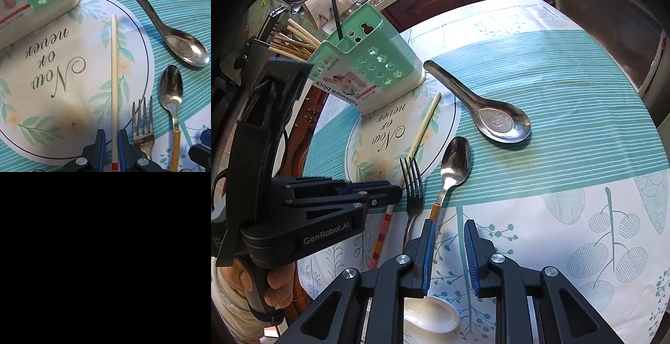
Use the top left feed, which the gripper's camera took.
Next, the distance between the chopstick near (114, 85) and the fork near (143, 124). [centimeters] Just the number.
4.8
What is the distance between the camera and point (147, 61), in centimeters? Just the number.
14.3
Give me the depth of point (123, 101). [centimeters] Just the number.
13.5
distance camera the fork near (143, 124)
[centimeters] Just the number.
13.1
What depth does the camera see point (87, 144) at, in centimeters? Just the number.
12.6
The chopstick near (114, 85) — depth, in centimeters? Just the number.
13.7
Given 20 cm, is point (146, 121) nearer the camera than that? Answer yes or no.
Yes.
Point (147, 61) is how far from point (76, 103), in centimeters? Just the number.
8.2
